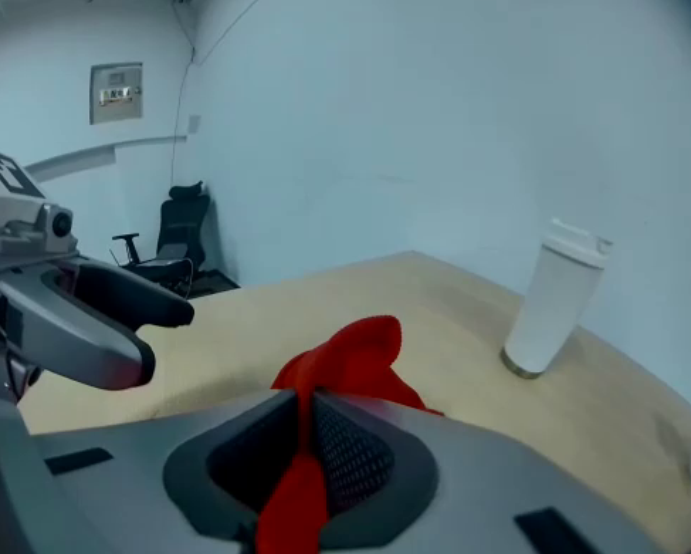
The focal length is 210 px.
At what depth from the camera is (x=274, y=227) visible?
3.741 ft

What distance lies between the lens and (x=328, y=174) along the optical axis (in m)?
0.812

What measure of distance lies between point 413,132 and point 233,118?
1168mm

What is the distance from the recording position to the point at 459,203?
1.894 feet

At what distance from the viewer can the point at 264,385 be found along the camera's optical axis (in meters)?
0.205

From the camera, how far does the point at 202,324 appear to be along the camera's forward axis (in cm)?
28.3

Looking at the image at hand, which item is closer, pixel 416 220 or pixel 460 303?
pixel 460 303

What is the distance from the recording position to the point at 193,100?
1.272 metres

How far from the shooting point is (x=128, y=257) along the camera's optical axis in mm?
1276

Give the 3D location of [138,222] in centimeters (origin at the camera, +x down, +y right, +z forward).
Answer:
(-50.8, -178.4, 132.7)

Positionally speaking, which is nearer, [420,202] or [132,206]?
[420,202]

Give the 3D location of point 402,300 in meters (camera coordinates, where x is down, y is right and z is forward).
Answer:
(0.043, 0.107, 0.404)

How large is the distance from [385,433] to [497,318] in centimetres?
40.8

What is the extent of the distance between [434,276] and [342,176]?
508mm

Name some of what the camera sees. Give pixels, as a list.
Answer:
- red sleeve (351, 343)

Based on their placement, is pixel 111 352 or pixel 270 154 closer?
pixel 111 352

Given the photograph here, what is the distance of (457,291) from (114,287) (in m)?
0.541

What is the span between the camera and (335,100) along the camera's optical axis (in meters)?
0.676
